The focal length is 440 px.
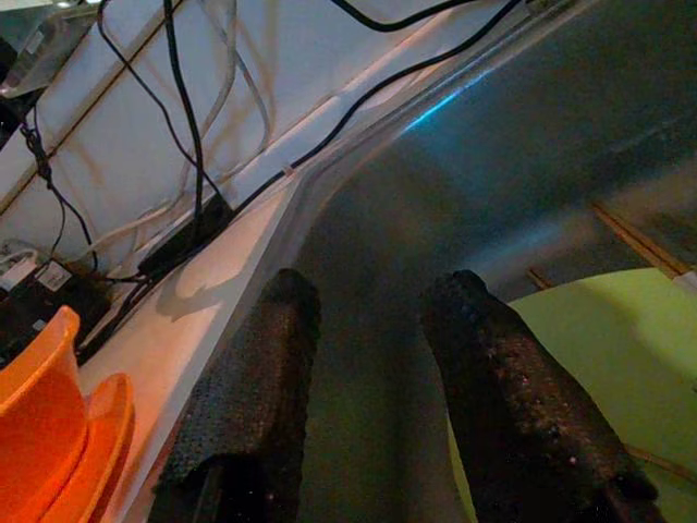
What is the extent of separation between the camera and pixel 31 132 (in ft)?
1.597

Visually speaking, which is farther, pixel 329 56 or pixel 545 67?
pixel 329 56

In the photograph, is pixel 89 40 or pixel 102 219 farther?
pixel 102 219

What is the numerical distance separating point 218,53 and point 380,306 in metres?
0.304

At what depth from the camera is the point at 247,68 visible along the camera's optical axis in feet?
1.459

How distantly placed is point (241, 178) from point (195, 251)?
103 millimetres

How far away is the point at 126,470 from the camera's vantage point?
22.4 cm

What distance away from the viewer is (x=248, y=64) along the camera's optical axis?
1.451 feet

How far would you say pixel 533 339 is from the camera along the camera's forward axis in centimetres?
7.1

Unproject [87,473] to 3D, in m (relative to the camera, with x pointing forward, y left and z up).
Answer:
(0.230, 0.140, -0.116)

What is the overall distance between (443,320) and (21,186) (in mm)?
672

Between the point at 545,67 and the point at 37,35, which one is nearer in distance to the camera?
the point at 545,67

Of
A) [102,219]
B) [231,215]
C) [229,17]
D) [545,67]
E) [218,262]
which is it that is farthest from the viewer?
[102,219]

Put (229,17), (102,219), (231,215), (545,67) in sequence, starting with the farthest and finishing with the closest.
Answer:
(102,219) > (231,215) > (229,17) > (545,67)

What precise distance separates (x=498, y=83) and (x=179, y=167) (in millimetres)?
371

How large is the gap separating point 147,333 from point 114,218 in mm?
258

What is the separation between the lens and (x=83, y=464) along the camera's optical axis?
245 millimetres

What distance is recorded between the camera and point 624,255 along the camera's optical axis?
32.7 cm

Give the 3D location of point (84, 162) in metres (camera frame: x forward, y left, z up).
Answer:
(0.539, 0.333, 0.118)

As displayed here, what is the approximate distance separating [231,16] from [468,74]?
7.98 inches

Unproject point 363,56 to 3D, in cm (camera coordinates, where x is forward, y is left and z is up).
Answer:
(42.5, -1.4, 19.9)

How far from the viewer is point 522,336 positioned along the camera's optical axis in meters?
0.071

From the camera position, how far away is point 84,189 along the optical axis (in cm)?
56.6
